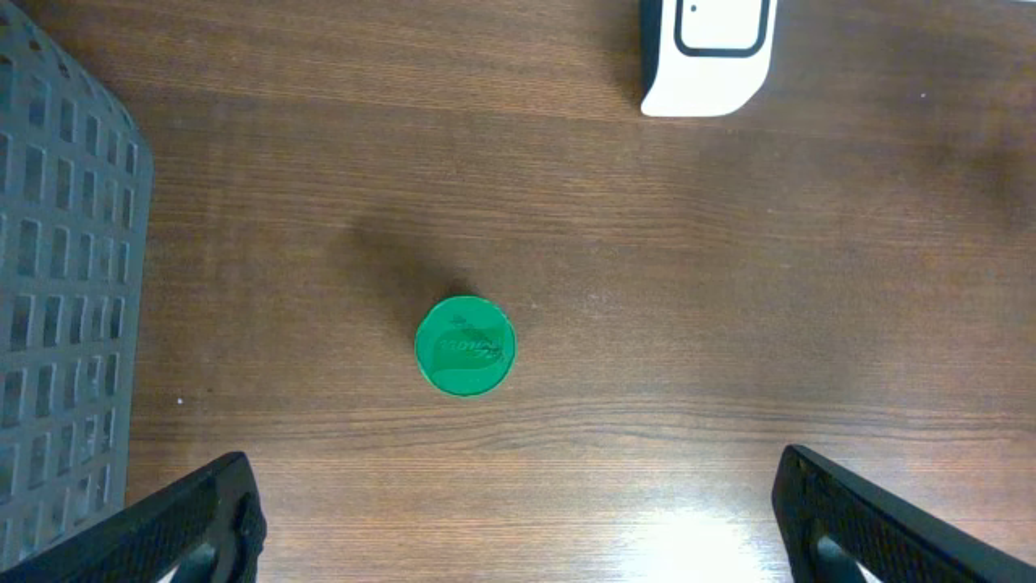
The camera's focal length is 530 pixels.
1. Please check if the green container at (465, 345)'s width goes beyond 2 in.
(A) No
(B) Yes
B
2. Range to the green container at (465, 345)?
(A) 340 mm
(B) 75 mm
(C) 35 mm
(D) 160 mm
A
